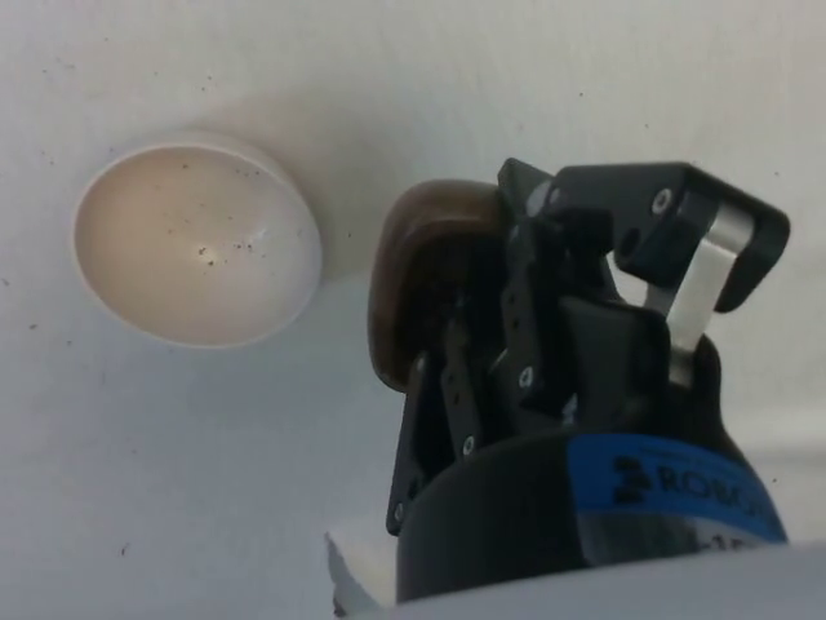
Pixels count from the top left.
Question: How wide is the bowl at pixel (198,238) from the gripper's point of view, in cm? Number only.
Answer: 12

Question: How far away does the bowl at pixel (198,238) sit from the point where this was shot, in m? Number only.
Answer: 0.44

